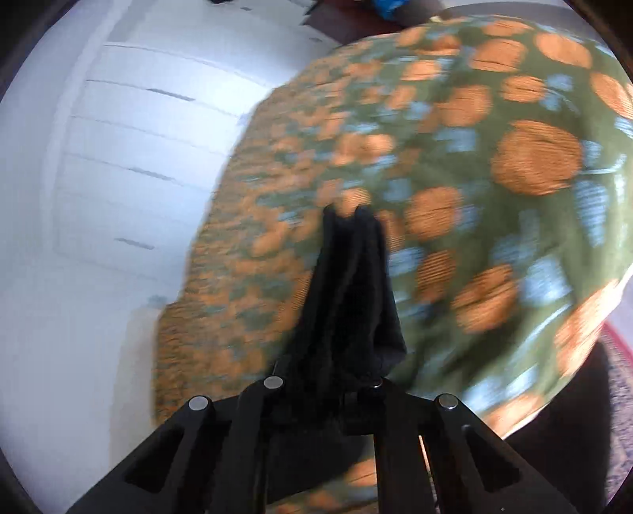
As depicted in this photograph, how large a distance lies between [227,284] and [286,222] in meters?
0.307

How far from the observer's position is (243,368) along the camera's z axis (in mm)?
379

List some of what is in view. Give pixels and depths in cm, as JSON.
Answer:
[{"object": "pants", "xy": [352, 285], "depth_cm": 13.0}]

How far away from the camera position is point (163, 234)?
6.962ft

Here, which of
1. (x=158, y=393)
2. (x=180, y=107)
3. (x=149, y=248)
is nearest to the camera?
(x=158, y=393)

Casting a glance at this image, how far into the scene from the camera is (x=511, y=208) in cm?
8.2

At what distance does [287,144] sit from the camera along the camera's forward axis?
43.8cm

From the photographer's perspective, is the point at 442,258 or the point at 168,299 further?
the point at 168,299

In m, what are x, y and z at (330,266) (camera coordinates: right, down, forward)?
(0.006, -0.003, 0.143)

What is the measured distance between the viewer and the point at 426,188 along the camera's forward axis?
0.139 metres

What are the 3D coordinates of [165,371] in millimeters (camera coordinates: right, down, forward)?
(-952, 615, 1191)

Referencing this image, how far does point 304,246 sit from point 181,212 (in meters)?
2.332

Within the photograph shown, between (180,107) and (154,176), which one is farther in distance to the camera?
(154,176)

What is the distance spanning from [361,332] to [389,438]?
0.065 metres

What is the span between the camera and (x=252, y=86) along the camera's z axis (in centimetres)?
172.0

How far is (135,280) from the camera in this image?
2137mm

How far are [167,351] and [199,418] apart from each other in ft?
5.447

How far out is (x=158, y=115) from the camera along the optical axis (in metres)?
1.478
